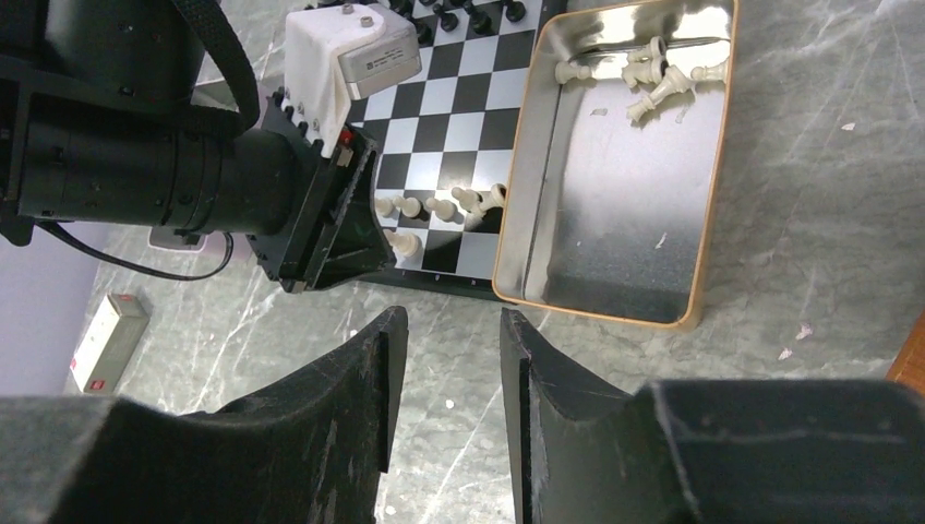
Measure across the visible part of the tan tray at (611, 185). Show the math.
True span ≈ 12.6 cm
Edge pixels: (516, 139), (718, 166)
Span in the image = √((718 − 516)² + (166 − 139)²) = 204 px
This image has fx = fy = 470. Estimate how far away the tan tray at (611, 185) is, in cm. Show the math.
Distance from the camera = focal length × true span ÷ span in the image = 470 × 12.6 ÷ 204 = 29.0 cm
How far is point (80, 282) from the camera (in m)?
0.674
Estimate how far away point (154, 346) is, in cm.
56.4
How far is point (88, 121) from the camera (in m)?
0.182
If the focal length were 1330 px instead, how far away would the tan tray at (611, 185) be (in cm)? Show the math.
Distance from the camera = focal length × true span ÷ span in the image = 1330 × 12.6 ÷ 204 = 82.1 cm
